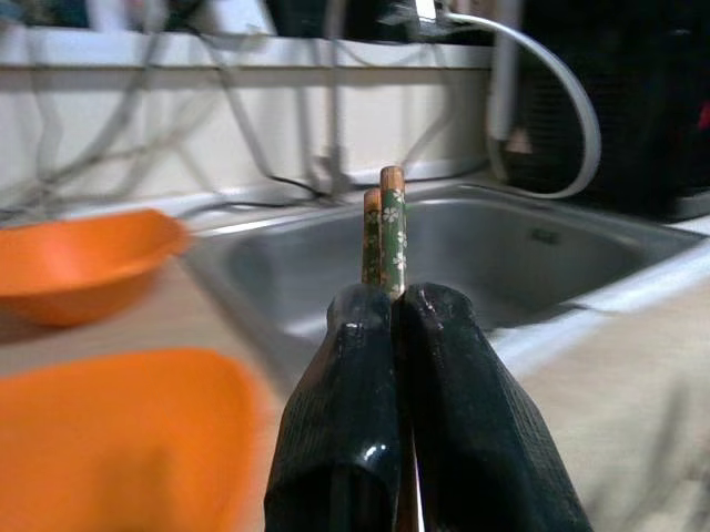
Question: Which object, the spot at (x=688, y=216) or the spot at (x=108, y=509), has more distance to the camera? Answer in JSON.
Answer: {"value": "spot at (x=688, y=216)"}

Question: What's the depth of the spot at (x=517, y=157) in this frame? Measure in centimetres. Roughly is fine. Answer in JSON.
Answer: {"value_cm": 77}

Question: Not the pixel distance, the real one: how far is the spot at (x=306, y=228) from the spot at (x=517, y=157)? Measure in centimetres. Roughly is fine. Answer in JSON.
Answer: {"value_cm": 39}

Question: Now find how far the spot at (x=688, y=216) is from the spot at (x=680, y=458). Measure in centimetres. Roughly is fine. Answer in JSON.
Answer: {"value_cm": 39}

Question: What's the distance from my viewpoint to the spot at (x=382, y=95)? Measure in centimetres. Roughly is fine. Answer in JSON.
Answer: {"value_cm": 77}

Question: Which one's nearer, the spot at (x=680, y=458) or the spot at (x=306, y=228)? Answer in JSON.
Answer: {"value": "spot at (x=680, y=458)"}

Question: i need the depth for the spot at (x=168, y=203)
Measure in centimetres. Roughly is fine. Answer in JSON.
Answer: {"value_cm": 64}

